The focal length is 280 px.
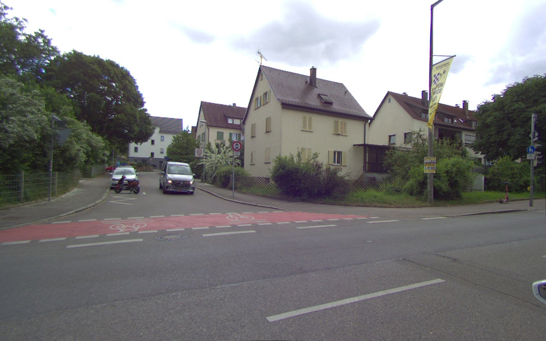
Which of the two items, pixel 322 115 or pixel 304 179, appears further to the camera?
pixel 322 115

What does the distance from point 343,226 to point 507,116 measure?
2543 cm

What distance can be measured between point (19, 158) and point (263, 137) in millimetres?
18813

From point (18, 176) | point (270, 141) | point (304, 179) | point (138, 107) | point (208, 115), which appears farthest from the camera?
point (208, 115)

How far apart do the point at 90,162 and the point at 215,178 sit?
14.2 meters

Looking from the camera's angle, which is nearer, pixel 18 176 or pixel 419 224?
pixel 419 224

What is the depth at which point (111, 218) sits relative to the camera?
9.15 metres

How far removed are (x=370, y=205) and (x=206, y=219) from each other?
845 centimetres

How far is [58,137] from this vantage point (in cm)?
1201

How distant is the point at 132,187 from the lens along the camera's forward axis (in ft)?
55.1

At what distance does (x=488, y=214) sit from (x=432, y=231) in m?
6.24

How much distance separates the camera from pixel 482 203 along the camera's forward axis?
1544 cm

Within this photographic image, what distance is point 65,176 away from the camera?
15.4m

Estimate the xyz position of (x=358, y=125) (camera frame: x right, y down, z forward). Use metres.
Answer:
(8.55, -4.64, 28.78)

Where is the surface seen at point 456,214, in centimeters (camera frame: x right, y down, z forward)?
(777, 172, 1198)

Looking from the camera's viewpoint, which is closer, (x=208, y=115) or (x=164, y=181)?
(x=164, y=181)

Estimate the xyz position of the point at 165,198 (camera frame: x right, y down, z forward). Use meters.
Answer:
(-5.65, 1.28, 14.39)

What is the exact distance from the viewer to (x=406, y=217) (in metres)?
10.5

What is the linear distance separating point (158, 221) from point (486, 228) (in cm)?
976

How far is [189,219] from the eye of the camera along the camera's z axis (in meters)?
9.30

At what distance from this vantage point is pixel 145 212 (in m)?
10.4

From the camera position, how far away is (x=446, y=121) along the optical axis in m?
34.9

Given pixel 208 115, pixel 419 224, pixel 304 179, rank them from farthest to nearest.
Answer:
pixel 208 115 > pixel 304 179 > pixel 419 224
